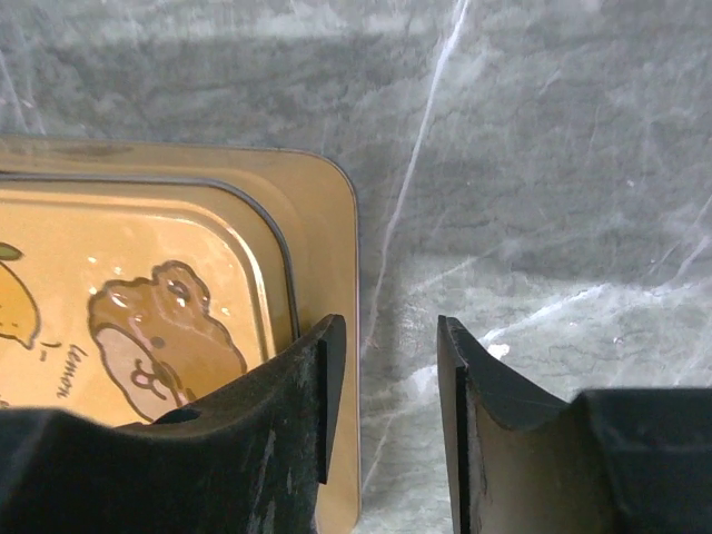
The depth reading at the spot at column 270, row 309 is 4.8in.
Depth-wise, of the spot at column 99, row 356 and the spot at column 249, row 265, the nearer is the spot at column 249, row 265.
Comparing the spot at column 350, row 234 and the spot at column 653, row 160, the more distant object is the spot at column 350, row 234.
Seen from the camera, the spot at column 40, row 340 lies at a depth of 5.8in.
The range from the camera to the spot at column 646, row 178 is 5.6in.
